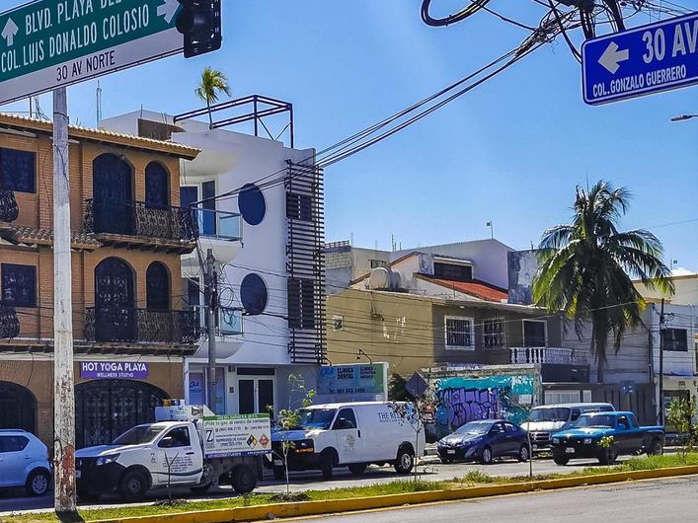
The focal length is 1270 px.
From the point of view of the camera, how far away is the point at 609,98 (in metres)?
6.36

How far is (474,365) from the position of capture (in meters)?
58.1

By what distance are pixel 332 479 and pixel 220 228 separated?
1417cm

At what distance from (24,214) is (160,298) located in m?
6.16

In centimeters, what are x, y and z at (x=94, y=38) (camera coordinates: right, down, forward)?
(-301, -264, 1496)

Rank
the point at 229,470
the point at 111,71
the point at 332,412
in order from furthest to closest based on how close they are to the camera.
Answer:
the point at 332,412, the point at 229,470, the point at 111,71

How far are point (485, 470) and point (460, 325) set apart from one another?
23026 mm

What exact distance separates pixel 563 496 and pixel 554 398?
116 feet

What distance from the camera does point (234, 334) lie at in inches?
1711

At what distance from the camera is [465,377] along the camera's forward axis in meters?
53.8

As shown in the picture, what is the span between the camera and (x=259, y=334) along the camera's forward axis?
46782 millimetres

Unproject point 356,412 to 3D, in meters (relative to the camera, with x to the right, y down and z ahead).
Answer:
(0.21, 4.04, 33.87)

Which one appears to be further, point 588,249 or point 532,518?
point 588,249

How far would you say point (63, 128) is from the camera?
1993 centimetres

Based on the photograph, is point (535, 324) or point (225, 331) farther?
point (535, 324)

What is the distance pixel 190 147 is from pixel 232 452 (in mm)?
18014

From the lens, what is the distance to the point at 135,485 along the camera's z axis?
2565 cm

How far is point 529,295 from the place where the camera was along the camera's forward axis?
222 feet

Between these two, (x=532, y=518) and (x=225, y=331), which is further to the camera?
(x=225, y=331)

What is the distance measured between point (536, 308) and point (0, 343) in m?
31.6

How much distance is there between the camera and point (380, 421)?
112 ft

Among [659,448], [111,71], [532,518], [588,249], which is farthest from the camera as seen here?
[588,249]

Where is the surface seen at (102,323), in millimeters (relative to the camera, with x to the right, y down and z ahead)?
(-7642, 1894, 38752)
